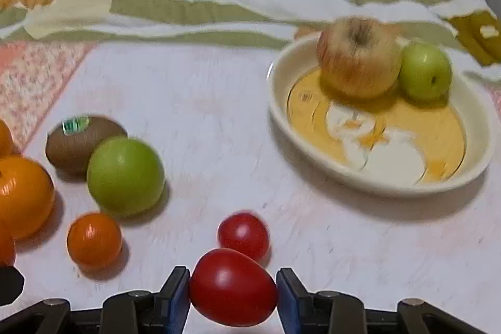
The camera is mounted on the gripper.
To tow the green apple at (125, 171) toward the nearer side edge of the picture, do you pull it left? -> Yes.
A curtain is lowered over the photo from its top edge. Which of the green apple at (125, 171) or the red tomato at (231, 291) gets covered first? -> The green apple.
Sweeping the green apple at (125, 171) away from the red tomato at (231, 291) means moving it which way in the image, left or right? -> Left.
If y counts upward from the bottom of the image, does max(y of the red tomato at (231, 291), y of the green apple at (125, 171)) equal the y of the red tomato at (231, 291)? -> No.
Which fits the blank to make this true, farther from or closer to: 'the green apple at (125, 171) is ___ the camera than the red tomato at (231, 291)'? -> Farther from.
